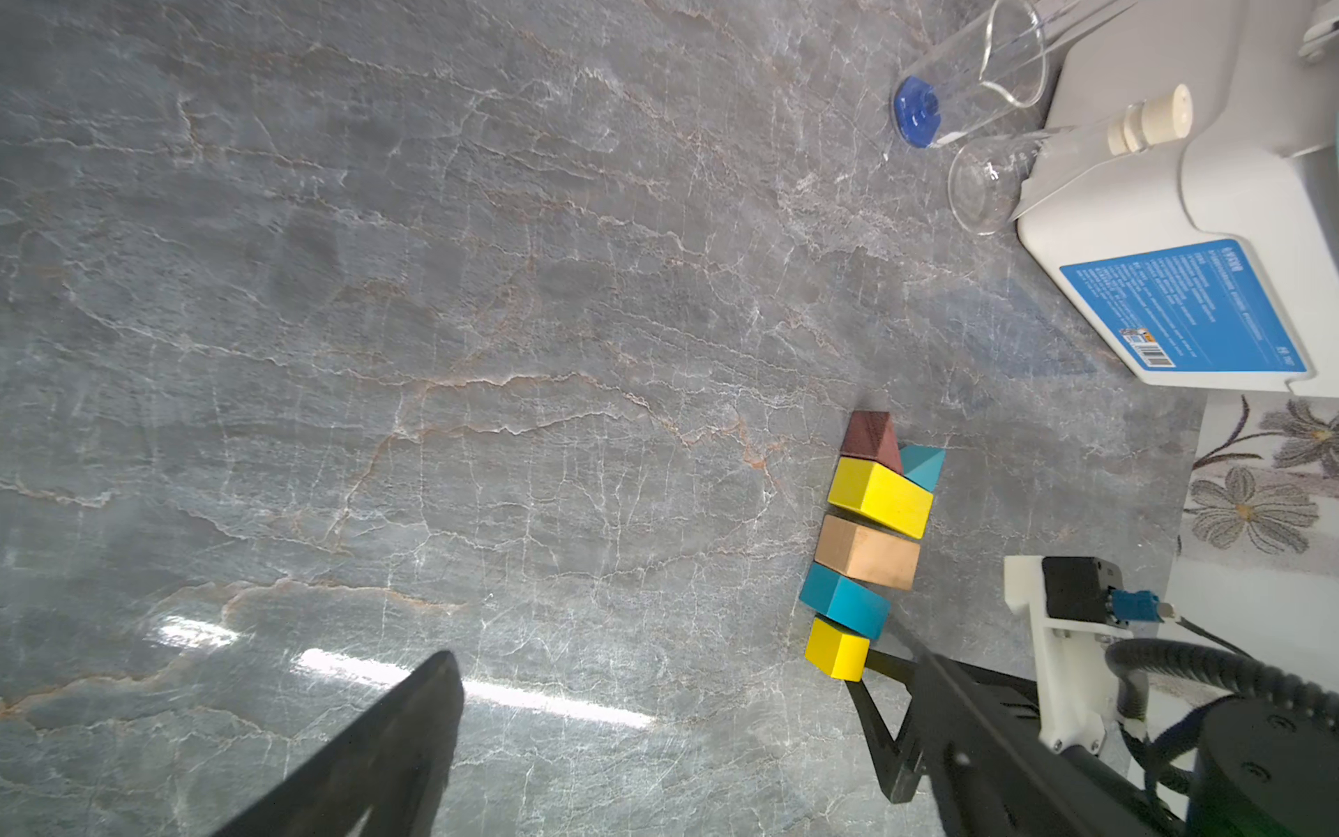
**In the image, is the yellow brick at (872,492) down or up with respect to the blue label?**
down

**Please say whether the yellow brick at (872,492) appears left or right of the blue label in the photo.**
left

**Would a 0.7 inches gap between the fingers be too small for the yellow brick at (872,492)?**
yes

